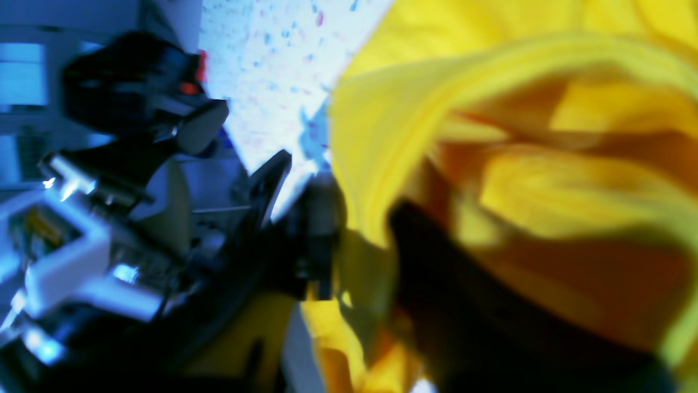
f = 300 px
Along the camera's viewing axis, the spot at (314, 83) is twenty-eight centimetres out.
The distance from the camera to the spot at (271, 55) is thirty-five centimetres.
Between the spot at (183, 35) and the spot at (269, 110), the lens is nearest to the spot at (269, 110).
